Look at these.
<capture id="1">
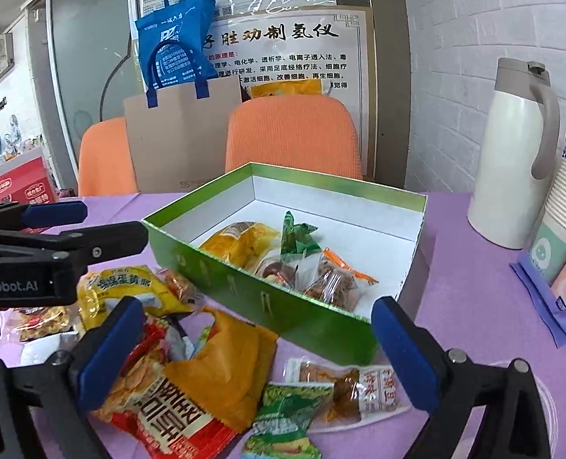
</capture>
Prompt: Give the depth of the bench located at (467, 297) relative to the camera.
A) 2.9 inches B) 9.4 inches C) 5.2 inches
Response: B

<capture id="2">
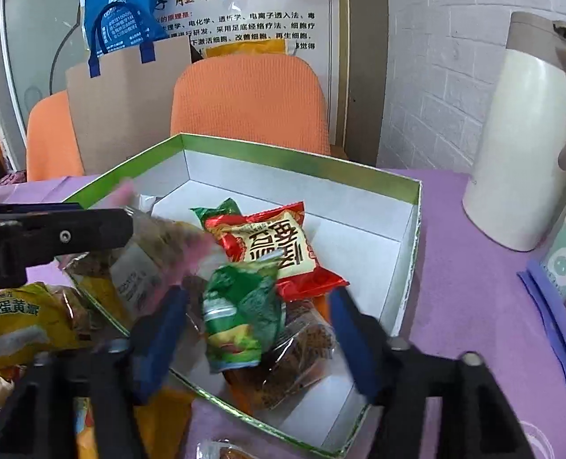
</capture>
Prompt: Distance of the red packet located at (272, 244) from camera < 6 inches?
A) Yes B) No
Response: B

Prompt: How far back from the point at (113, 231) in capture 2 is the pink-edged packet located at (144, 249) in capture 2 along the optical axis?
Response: 0.9 inches

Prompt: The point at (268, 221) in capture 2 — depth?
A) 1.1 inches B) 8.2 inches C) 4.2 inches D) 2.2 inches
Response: B

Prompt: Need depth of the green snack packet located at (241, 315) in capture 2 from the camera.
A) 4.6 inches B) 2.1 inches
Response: A

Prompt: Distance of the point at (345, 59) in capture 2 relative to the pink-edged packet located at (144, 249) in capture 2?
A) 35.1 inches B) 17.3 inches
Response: A

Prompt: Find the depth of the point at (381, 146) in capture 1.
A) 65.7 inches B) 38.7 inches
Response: B

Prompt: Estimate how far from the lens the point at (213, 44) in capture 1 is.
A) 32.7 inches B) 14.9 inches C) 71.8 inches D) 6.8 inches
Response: A

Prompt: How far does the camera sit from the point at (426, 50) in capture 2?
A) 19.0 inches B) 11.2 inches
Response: A

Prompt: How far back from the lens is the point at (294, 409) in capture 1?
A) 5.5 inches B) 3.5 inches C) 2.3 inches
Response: A

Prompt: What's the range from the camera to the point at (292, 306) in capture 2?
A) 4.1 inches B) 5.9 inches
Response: B

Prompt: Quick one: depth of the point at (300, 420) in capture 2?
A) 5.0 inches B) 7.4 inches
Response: A

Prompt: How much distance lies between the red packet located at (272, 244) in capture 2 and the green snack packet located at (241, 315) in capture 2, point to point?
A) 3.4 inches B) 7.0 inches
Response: A

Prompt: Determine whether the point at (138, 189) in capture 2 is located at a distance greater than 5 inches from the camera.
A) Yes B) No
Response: A

